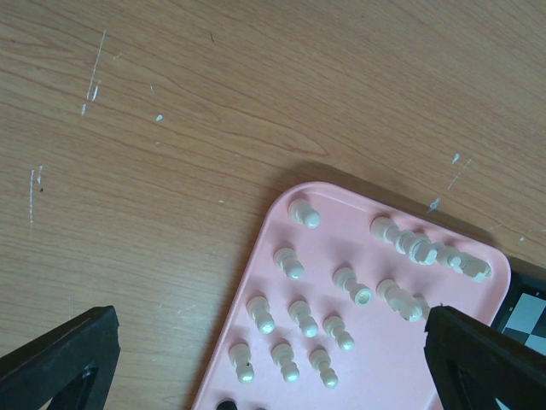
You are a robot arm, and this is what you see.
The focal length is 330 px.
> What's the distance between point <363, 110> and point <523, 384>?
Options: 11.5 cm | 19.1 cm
19.1 cm
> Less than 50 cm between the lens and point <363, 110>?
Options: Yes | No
Yes
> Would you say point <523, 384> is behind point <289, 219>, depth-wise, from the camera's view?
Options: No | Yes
No
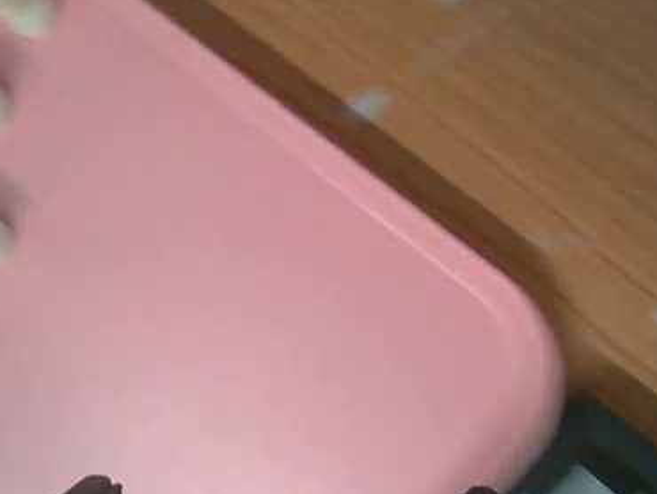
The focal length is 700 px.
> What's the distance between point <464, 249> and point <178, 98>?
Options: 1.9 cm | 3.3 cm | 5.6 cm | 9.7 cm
9.7 cm
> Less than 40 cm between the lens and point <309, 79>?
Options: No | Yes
Yes
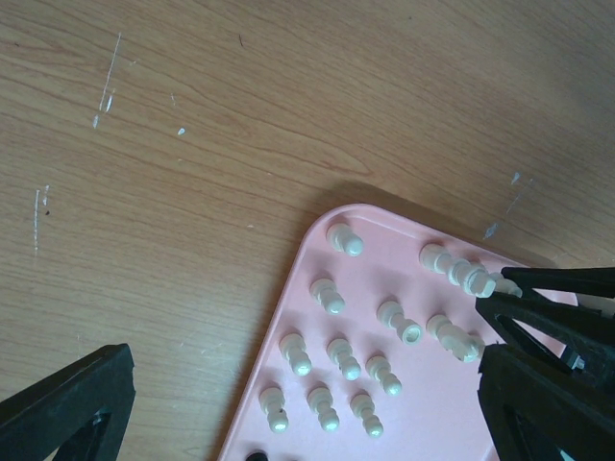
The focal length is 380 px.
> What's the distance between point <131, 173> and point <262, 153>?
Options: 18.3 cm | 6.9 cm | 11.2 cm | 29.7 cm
6.9 cm
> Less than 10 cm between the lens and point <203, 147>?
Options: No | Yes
No
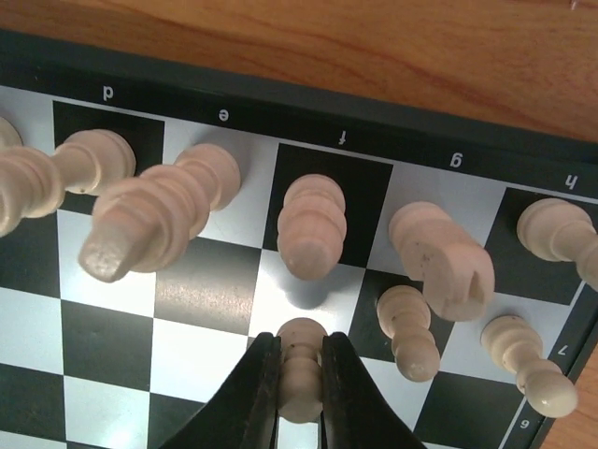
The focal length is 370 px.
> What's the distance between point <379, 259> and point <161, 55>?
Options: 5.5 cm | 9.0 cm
9.0 cm
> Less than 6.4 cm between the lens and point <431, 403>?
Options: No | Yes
No
